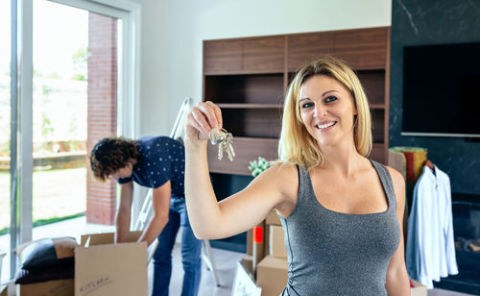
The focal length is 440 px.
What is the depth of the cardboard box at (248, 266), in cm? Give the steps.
Endpoints: (251, 255), (252, 275)
True size ≈ 11.4 cm
Apparent size = sqrt((252 - 251)^2 + (275 - 255)^2) = 20 px
Distance from the camera = focal length * true size / apparent size = 440 * 11.4 / 20 = 250.8 cm
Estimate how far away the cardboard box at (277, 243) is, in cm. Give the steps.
Endpoints: (276, 225), (278, 257)
True size ≈ 18.0 cm
Apparent size = sqrt((278 - 276)^2 + (257 - 225)^2) = 32 px
Distance from the camera = focal length * true size / apparent size = 440 * 18.0 / 32 = 247.5 cm
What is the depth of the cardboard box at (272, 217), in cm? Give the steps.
Endpoints: (264, 221), (280, 221)
True size ≈ 9.1 cm
Apparent size = 280 - 264 = 16 px
Distance from the camera = focal length * true size / apparent size = 440 * 9.1 / 16 = 250.2 cm
